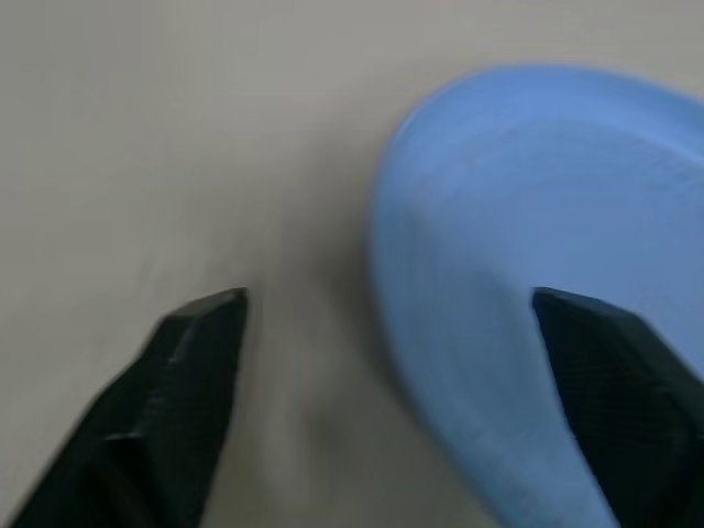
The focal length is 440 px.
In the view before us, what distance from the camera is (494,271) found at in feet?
0.421

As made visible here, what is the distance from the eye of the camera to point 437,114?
153 millimetres

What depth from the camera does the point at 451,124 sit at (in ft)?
0.505

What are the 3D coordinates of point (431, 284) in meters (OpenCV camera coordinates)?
(0.022, 0.005, 0.120)

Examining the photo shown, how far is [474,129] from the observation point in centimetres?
15.6

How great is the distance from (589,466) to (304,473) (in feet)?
0.186

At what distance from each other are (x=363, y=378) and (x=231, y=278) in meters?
0.043

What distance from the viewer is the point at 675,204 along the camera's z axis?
0.557 ft

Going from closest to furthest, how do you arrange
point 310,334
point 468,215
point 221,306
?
1. point 221,306
2. point 310,334
3. point 468,215

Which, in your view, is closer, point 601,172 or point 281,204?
point 281,204

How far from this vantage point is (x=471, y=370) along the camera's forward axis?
108 mm

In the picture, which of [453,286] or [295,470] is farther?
[453,286]

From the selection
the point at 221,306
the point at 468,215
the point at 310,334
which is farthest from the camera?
the point at 468,215

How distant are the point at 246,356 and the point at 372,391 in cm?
3.1

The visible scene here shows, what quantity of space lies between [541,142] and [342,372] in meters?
0.119

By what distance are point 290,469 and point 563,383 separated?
6.0 cm

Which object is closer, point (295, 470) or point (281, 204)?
point (295, 470)

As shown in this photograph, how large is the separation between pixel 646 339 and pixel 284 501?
76 mm

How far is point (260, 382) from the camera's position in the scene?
103 mm

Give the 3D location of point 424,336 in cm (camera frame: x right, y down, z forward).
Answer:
(1.8, 1.8, 11.1)

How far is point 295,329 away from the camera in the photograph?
0.111 meters

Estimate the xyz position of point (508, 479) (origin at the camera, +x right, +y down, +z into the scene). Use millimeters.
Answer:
(34, 46, 92)

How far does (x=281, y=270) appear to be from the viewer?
0.389ft
